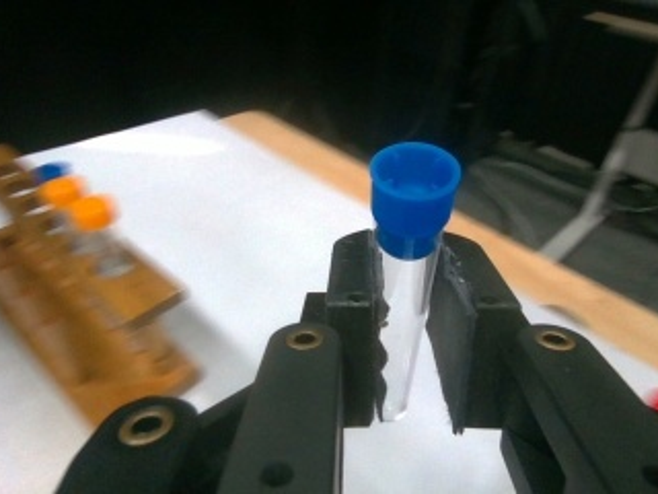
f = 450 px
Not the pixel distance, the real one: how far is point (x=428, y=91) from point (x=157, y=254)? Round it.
1.28 metres
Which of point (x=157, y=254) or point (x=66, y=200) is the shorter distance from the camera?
point (x=66, y=200)
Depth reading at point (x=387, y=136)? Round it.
1.62 metres
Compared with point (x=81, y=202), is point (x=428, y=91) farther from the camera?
yep
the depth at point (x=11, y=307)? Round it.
0.33 metres
